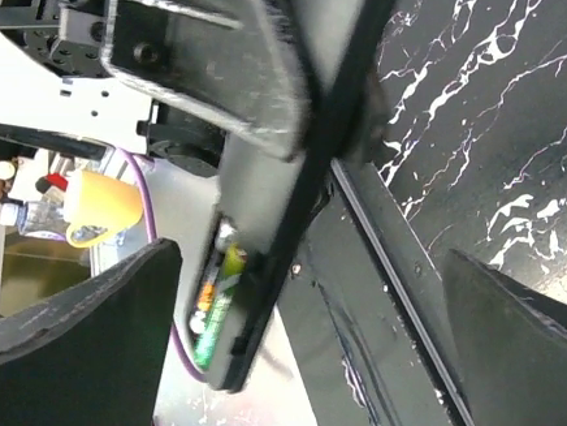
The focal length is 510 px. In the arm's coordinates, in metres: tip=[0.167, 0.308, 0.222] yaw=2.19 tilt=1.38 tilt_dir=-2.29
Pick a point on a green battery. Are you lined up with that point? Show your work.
Green battery: at (232, 270)
Spot straight below the gripper: (307, 263)
Offset right in the image: about -0.003 m
Offset up in the image: about -0.005 m
Image right, in the arm's axes = (cos(yaw), sin(yaw)) = (cos(2.19), sin(2.19)) = (-0.580, 0.814)
Image up, in the arm's axes = (-sin(yaw), cos(yaw)) = (-0.814, -0.580)
Move = offset right * image right + offset up * image up = -0.003 * (-0.580, 0.814) + (-0.005) * (-0.814, -0.580) = (0.006, 0.000) m
Goal = tip + move = (0.167, 0.308) + (0.006, 0.000) = (0.173, 0.308) m
Length of the move = sqrt(0.006^2 + 0.000^2) = 0.006 m
Lined up (within 0.02 m)? 0.006 < 0.02, so yes
